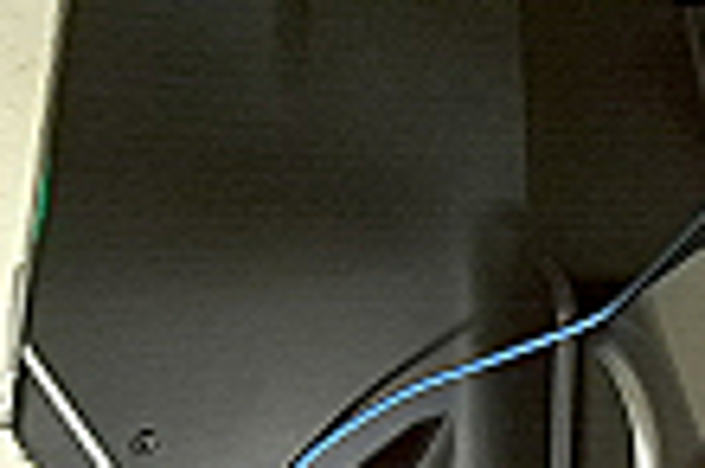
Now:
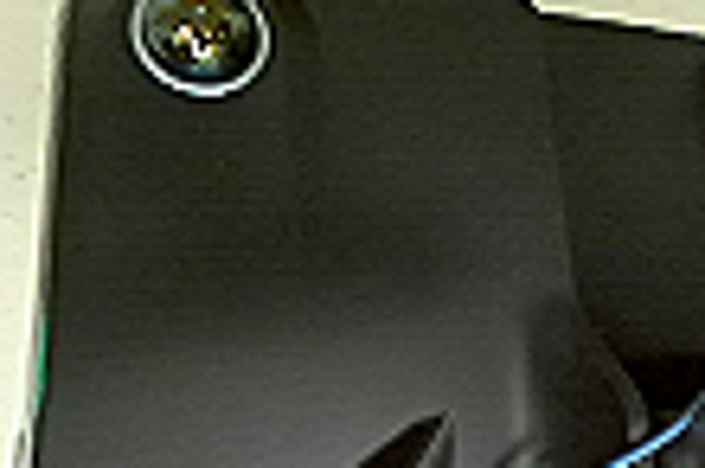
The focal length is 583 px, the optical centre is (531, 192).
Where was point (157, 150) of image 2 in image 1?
[154, 27]
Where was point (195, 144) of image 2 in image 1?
[189, 26]
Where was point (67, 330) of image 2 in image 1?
[64, 172]
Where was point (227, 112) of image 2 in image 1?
[219, 1]
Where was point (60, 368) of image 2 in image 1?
[56, 204]
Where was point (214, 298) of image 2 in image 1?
[197, 163]
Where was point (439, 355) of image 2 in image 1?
[395, 240]
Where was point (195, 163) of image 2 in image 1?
[188, 43]
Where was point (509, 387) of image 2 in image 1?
[456, 275]
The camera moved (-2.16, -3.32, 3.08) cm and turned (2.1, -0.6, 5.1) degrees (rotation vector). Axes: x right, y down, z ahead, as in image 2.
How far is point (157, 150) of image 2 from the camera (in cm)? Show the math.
Match in image 1: (154, 27)
Lens distortion: small
Corrected for the turn = (154, 27) rotated by (-2.1, 0.6, -5.1) degrees = (154, 84)
Shift in y = 84 - 150 = -66 px
Pixels from centre = 84 - 192 = -108 px
Depth = (focal length * move down - pixels from centre * move ahead) / shift = (583 * (-3.32) - (-108) * 3.08) / (-66) = (-1935.56 - (-332.64)) / (-66) = -1602.92 / (-66) = 24.3 cm
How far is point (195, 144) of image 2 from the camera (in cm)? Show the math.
Match in image 1: (189, 26)
Lens distortion: small
Corrected for the turn = (189, 26) rotated by (-2.1, 0.6, -5.1) degrees = (188, 80)
Shift in y = 80 - 144 = -64 px
Pixels from centre = 80 - 192 = -112 px
Depth = (focal length * move down - pixels from centre * move ahead) / shift = (583 * (-3.32) - (-112) * 3.08) / (-64) = (-1935.56 - (-344.96)) / (-64) = -1590.6 / (-64) = 24.9 cm
